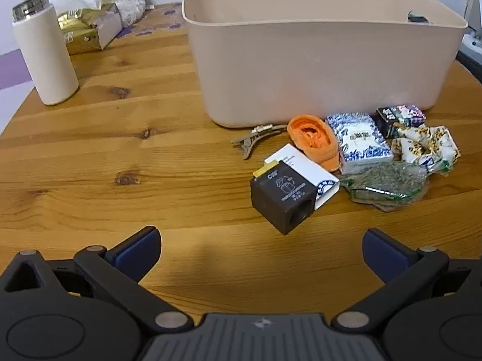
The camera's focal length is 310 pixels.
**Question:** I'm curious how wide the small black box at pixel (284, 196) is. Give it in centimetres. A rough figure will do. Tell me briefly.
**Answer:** Just about 5cm.

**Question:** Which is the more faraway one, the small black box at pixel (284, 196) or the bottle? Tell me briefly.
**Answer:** The bottle lies farther out.

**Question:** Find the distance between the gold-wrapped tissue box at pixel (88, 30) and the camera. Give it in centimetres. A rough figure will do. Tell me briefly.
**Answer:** Its depth is about 46cm.

